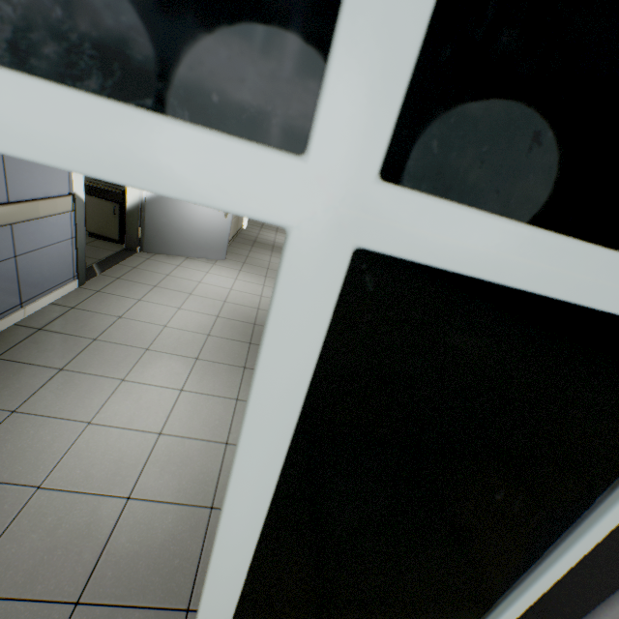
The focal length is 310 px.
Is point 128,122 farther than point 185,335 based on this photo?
No

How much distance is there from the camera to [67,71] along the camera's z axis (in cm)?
28

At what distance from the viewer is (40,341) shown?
287cm

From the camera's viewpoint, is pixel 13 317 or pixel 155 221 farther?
pixel 155 221

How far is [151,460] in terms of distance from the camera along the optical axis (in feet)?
7.00

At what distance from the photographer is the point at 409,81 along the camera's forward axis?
299 millimetres

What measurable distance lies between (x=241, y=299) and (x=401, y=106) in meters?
4.65

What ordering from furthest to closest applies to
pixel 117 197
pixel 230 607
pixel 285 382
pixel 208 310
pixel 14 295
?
pixel 117 197 → pixel 208 310 → pixel 14 295 → pixel 230 607 → pixel 285 382

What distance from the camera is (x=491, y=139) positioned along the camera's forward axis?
12.8 inches

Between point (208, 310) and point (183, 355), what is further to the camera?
point (208, 310)

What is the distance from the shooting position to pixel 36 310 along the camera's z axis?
3246mm

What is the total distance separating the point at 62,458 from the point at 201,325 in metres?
2.02

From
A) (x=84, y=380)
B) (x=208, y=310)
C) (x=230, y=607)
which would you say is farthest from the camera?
(x=208, y=310)

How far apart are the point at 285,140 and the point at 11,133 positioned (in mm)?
247

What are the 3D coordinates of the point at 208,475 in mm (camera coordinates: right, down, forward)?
(-702, 1151, 2148)

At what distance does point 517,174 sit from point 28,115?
48 cm

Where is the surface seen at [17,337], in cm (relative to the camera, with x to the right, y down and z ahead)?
(-268, 25, 285)

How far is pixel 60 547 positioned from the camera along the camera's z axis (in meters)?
1.60

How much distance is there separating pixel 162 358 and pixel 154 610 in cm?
202

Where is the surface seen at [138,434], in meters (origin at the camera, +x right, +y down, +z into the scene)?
(-1.26, 0.92, 2.29)

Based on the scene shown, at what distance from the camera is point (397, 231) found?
1.09 feet

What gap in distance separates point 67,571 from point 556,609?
203 centimetres

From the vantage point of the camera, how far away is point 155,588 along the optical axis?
5.09 feet
